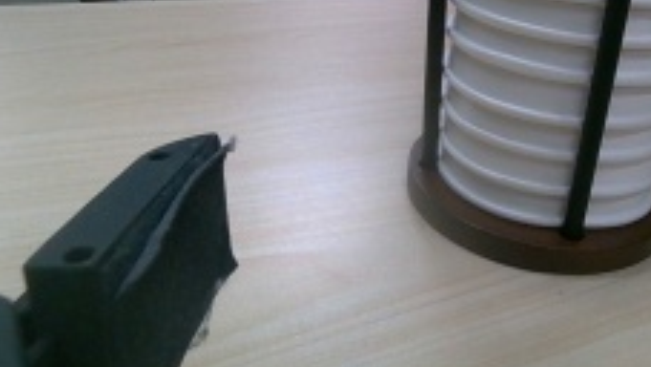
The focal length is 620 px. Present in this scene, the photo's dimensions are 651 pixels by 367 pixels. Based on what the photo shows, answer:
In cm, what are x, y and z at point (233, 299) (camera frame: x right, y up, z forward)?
(-2.7, -3.5, 19.8)

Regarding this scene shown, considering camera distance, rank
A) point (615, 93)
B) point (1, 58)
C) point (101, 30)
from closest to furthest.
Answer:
point (615, 93) < point (1, 58) < point (101, 30)

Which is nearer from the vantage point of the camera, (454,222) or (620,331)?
(620,331)

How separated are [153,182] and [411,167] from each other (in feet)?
0.57

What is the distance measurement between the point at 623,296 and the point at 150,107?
0.23m

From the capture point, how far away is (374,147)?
285 mm

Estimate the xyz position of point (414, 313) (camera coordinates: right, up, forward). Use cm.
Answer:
(2.8, -4.0, 19.3)

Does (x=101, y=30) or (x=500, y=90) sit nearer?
(x=500, y=90)

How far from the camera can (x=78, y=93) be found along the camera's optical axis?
0.33m

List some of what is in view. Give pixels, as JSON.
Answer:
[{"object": "black wire hoop", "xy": [600, 44]}]

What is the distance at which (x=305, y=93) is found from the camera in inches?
13.28

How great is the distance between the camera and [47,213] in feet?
0.78

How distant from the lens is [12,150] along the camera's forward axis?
0.28m

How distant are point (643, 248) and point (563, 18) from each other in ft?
0.29

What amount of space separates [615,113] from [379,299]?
0.312 ft

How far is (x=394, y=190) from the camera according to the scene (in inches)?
10.01

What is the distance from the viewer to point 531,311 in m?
0.19

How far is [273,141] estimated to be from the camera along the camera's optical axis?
11.36 inches
